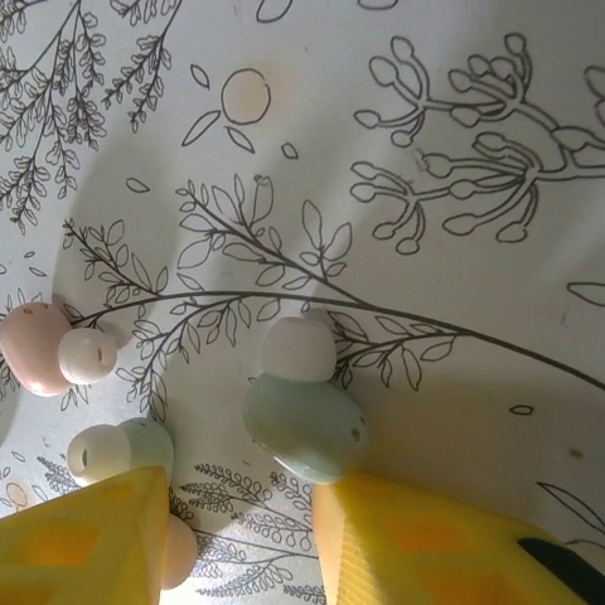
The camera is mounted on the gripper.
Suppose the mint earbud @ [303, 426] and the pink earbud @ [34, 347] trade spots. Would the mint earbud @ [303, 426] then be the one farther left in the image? yes
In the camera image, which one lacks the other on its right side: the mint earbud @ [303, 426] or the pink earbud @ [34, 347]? the mint earbud
